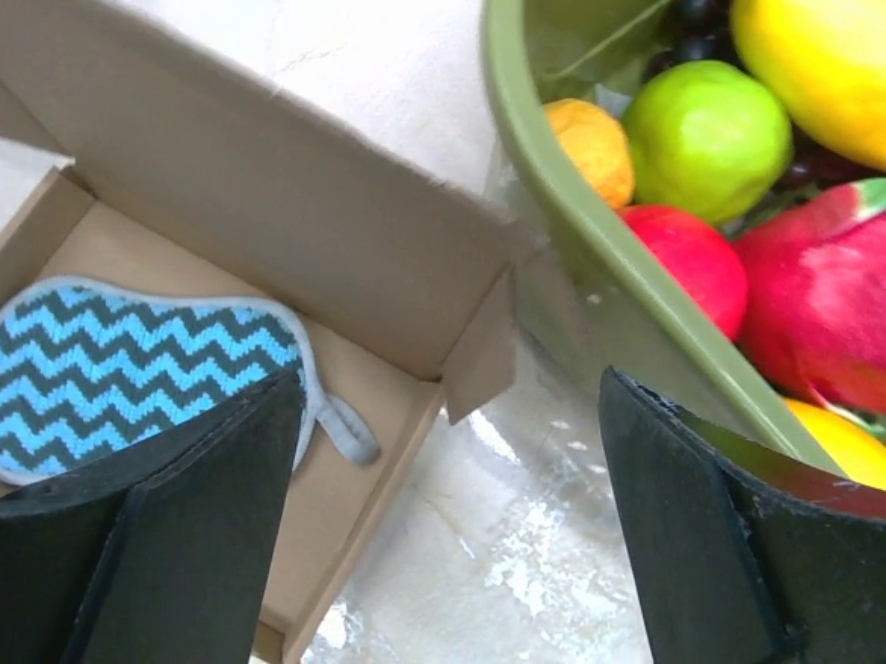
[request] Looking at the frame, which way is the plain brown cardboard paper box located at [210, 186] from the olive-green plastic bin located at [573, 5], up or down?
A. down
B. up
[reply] A. down
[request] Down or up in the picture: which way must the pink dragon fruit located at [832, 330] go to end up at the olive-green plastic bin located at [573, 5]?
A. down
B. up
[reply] B. up
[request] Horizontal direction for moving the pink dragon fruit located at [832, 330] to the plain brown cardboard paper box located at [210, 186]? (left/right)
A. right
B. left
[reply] B. left
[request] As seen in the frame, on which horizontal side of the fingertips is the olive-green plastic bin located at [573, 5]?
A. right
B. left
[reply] A. right
